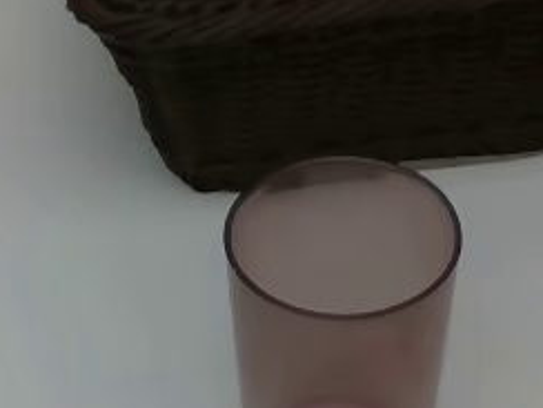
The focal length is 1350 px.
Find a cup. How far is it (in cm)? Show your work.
Location: (343, 246)
Opposite edges: (234, 325), (446, 325)
Apparent size = 446 - 234 = 212 px
True size ~ 6.3 cm
Depth = focal length * true size / apparent size = 1350 * 6.3 / 212 = 40.1 cm
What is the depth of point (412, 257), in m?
0.413
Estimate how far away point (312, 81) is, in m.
0.503
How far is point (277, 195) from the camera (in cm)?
41.0
